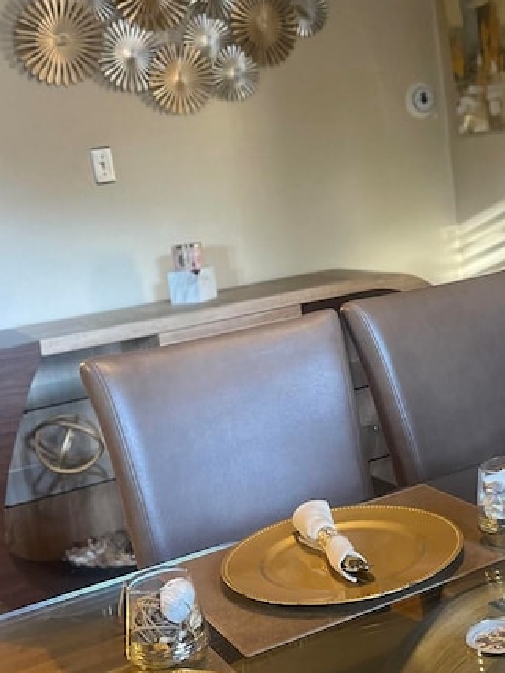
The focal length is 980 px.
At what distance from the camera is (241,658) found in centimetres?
103

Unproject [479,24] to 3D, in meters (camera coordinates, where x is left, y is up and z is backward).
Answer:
(-0.77, 1.07, -3.24)

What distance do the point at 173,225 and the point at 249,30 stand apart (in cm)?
68

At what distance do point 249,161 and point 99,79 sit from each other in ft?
1.80

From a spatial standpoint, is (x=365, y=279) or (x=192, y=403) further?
(x=365, y=279)

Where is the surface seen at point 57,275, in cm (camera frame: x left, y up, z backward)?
(58, 19, -301)

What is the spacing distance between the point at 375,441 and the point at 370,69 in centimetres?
138

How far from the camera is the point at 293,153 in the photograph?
3.29m

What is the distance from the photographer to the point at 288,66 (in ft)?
10.7

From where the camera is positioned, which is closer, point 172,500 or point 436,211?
point 172,500

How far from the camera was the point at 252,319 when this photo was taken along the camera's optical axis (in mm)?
2838

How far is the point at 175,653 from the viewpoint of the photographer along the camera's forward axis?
103 centimetres

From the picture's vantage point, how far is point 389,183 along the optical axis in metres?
3.47

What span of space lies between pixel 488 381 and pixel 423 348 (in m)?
0.14

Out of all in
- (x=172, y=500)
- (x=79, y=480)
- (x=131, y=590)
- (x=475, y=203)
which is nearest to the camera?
(x=131, y=590)

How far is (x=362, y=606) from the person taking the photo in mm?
1094

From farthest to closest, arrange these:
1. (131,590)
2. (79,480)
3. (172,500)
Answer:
1. (79,480)
2. (172,500)
3. (131,590)

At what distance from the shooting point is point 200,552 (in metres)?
1.35

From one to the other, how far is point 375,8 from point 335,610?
2.75 m

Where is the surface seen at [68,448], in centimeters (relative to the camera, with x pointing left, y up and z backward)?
(51, -31, -283)

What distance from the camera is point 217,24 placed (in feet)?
10.2

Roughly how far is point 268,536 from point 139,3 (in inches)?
83.9

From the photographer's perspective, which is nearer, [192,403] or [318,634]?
[318,634]
